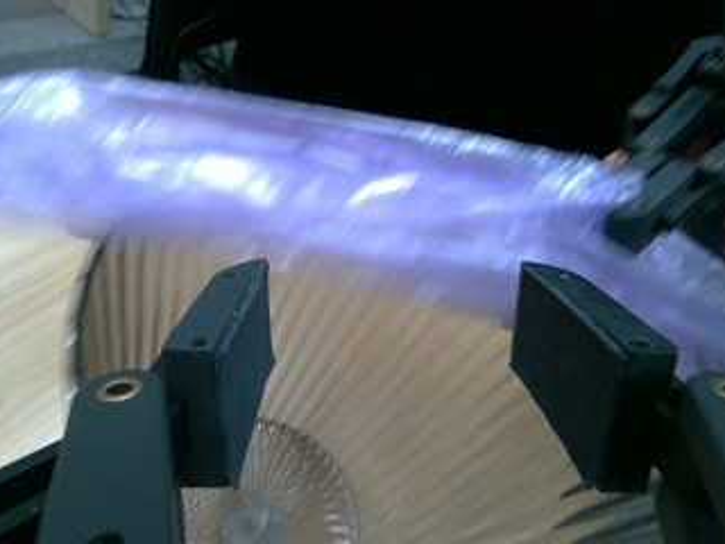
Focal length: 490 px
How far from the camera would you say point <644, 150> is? around 18.8 centimeters
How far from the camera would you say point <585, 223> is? around 16.2 centimeters
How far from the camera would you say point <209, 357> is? around 7.1 centimeters
